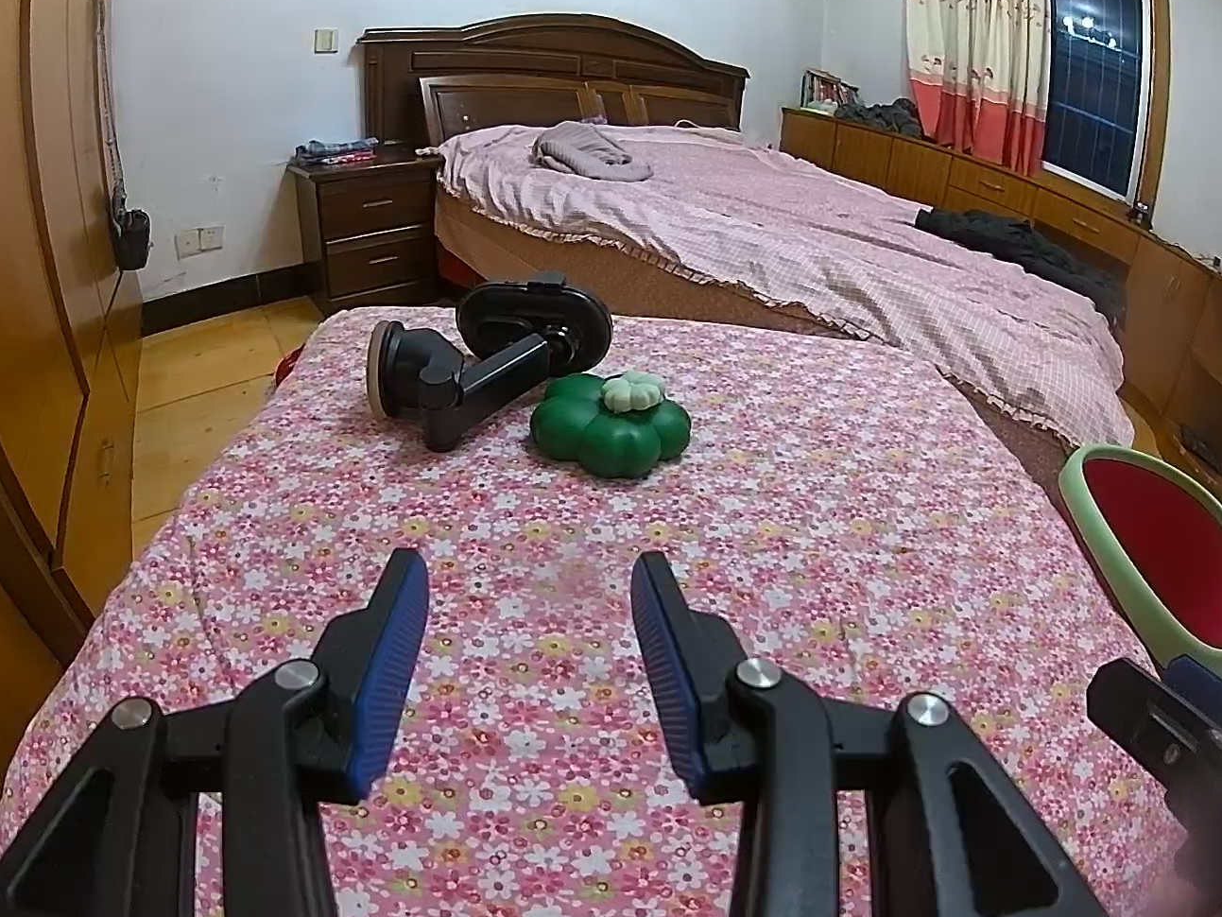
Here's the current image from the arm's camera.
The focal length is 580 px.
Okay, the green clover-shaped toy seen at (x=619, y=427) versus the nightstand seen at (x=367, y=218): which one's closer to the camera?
the green clover-shaped toy

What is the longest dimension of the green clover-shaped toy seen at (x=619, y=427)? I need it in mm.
95 mm

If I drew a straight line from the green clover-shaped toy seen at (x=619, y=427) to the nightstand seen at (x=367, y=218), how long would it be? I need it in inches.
65.1 in

